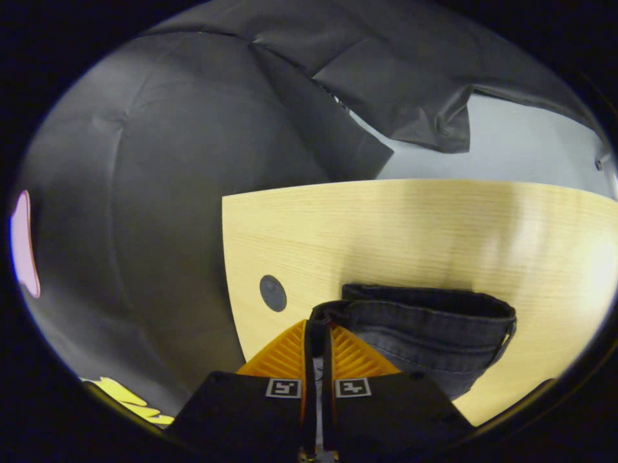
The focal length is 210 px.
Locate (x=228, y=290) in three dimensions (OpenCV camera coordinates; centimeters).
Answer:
(-14.4, 11.8, 33.8)

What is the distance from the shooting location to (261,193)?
26.4 cm

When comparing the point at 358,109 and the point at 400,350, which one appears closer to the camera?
the point at 400,350

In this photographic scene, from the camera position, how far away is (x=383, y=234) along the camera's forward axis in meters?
0.160

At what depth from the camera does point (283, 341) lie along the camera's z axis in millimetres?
105

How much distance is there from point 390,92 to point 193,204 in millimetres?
698

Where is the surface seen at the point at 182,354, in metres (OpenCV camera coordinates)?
(-0.224, 0.239, 0.249)

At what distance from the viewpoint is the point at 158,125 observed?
0.217 m

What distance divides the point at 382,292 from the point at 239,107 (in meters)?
0.399

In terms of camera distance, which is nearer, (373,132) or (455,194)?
(455,194)

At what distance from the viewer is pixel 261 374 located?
72 mm

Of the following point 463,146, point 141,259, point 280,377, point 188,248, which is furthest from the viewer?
point 463,146

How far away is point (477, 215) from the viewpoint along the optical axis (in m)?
0.108

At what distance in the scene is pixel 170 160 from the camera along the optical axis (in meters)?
0.246

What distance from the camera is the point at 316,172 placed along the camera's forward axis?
457mm

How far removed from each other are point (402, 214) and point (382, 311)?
0.086 meters

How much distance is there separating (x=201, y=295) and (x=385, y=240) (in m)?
0.299

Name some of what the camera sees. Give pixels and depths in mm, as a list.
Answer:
- waistband [428, 318]: 116 mm
